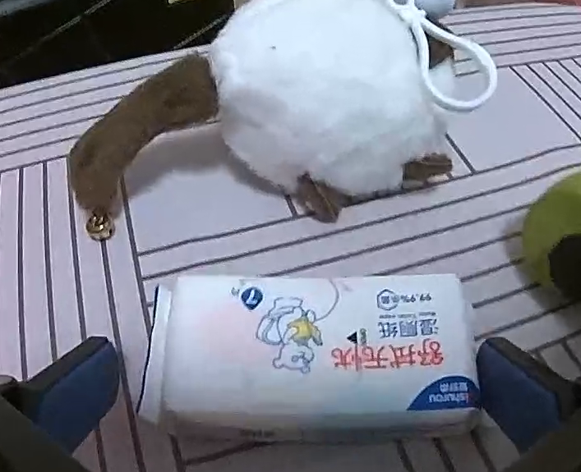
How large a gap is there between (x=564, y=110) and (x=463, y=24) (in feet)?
0.266

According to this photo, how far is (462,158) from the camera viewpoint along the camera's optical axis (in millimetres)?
228

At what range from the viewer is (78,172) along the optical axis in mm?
194

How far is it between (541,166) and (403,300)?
107 mm

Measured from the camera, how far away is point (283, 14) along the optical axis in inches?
7.04

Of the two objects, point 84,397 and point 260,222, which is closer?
point 84,397

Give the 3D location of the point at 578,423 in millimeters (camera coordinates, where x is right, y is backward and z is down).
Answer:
(44, -84, 29)

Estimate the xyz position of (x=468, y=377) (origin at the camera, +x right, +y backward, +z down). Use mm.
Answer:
(43, -143, 35)

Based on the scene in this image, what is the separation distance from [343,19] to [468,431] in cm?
12.4

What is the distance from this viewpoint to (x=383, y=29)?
0.587 ft

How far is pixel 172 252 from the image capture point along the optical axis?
19.9cm

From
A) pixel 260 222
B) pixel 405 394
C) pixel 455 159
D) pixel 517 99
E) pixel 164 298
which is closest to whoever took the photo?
pixel 405 394

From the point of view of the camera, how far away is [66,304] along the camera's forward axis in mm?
186

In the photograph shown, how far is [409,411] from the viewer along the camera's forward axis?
0.141 m

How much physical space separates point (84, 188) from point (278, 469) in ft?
0.358

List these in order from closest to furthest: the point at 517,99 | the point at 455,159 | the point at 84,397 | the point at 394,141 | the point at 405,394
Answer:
1. the point at 84,397
2. the point at 405,394
3. the point at 394,141
4. the point at 455,159
5. the point at 517,99

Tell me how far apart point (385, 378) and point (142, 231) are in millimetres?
102

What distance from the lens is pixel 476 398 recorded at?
0.457ft

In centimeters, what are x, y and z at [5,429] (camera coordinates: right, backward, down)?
(-4.3, -8.2, 3.0)

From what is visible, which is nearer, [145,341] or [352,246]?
[145,341]

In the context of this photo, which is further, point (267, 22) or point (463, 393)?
point (267, 22)

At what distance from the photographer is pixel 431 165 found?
0.664 feet

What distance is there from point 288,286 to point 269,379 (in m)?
0.026
